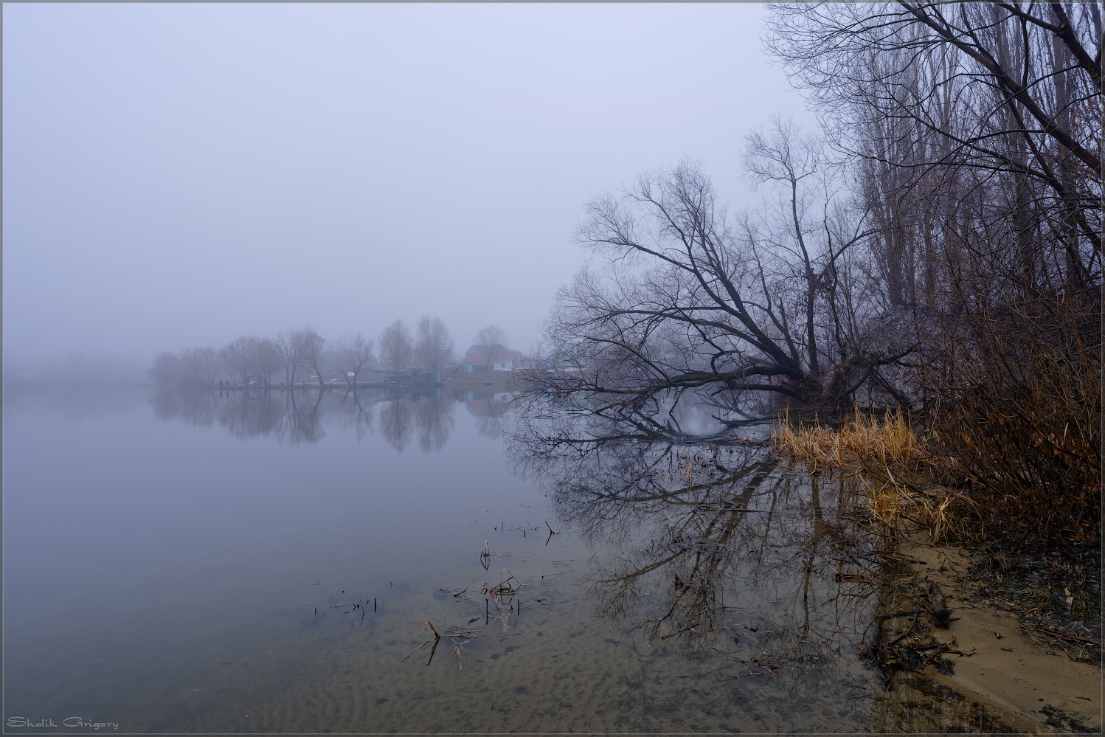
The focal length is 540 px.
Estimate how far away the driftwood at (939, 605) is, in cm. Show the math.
Opposite edges: (934, 582), (945, 628)
Actual size ≈ 30.1 cm
Size in the image = √((945 - 934)² + (628 - 582)²) = 47 px
Distance from the camera = focal length · actual size / size in the image = 540 · 30.1 / 47 = 345.8 cm
